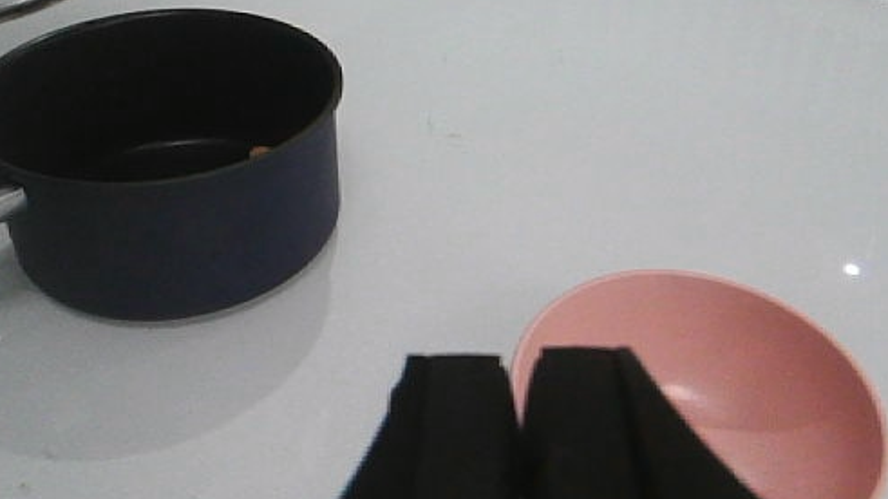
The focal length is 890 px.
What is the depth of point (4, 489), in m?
0.34
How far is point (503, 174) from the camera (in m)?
0.54
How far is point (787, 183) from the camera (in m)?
0.55
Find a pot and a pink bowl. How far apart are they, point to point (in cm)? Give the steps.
Pot: pixel (152, 147), depth ≈ 52.5 cm
Pink bowl: pixel (760, 382), depth ≈ 36.9 cm
Offset across the image ≈ 32.8 cm
Depth offset = 52.5 - 36.9 = 15.6 cm
Distance = √(offset across the image² + depth offset²) = √(32.8² + 15.6²) = 36.3 cm
